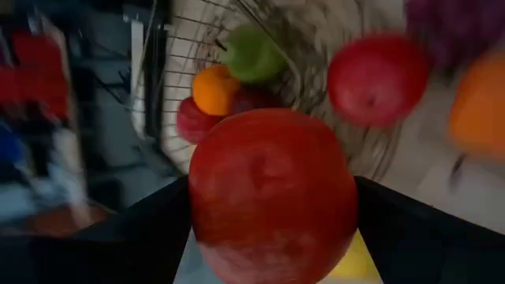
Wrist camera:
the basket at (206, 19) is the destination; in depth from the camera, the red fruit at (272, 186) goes farther
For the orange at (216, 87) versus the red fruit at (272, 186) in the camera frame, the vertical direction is up.
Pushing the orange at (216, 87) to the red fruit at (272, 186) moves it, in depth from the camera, closer
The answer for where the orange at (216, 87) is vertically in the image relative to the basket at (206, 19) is down.
